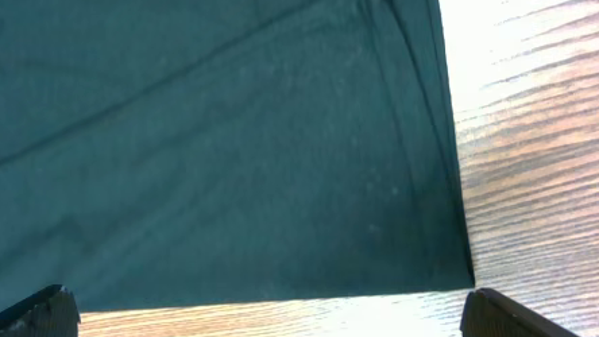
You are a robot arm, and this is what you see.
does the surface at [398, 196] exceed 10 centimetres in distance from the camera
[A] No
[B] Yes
B

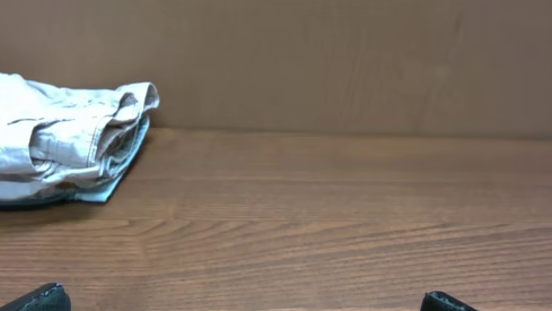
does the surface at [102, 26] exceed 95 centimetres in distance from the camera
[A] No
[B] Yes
A

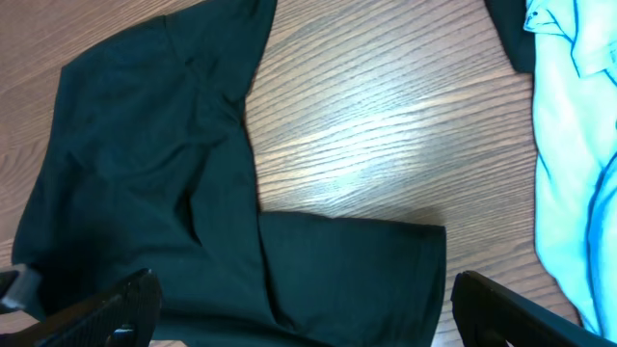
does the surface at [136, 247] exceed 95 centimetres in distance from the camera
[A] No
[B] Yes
A

